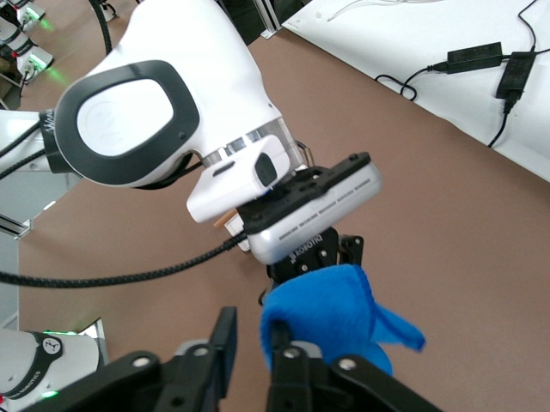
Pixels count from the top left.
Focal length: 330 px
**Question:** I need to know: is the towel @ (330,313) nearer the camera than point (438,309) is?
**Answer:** Yes.

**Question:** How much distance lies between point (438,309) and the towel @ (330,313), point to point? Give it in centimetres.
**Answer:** 47.9 centimetres.

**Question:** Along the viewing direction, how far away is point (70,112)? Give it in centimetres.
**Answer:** 24.2 centimetres.

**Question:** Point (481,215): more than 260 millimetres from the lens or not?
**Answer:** Yes.

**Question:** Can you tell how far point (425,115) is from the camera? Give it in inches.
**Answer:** 29.3 inches.

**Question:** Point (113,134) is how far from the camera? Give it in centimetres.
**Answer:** 24.6 centimetres.

